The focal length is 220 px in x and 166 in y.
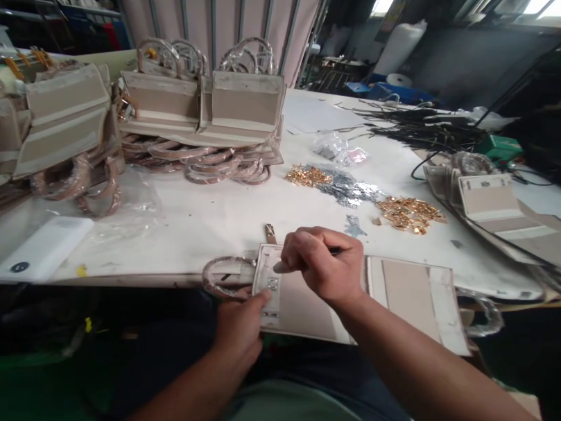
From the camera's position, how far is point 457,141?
1.130 m

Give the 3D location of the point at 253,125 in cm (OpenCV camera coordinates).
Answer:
(-7.2, -30.4, 57.4)

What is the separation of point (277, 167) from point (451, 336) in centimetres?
61.0

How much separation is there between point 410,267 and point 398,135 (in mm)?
982

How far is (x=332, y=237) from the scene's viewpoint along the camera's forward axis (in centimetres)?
23.1

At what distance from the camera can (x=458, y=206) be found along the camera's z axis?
2.167 feet

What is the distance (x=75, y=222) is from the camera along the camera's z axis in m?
0.372

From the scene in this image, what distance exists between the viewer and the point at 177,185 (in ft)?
1.711

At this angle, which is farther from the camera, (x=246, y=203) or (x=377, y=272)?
(x=246, y=203)

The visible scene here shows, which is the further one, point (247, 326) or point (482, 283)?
point (482, 283)

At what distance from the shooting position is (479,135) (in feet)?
3.993

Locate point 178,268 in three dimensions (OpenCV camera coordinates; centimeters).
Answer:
(-17.9, 13.5, 37.1)

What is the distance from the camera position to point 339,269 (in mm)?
217

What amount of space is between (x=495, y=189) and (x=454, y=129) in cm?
77.6

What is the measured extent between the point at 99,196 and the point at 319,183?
532 mm

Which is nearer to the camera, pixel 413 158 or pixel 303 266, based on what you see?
pixel 303 266

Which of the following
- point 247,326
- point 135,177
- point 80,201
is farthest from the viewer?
point 135,177

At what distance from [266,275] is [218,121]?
21.72 inches

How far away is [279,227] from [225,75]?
20.30 inches

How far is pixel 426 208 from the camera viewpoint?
0.660 metres

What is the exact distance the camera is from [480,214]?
0.646 metres

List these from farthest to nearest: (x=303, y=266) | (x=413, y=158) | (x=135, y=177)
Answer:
(x=413, y=158), (x=135, y=177), (x=303, y=266)

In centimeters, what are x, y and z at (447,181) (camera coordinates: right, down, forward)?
(51.6, -12.1, 72.9)
